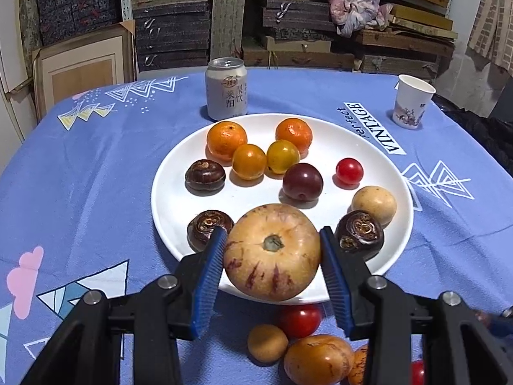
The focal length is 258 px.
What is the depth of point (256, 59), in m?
1.28
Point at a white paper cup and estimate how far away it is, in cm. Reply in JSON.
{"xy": [411, 100], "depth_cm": 39.1}
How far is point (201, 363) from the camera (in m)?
0.14
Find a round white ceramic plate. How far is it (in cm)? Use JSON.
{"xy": [175, 199], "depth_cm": 24.0}
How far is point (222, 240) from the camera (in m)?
0.11
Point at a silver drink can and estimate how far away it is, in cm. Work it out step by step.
Position in the image: (227, 88)
Endpoints: (205, 88), (247, 88)
Size in pixels = 247 - 205 = 42 px
Actual size ~ 6.3 cm
Depth = focal length * actual size / size in pixels = 258 * 6.3 / 42 = 38.7 cm
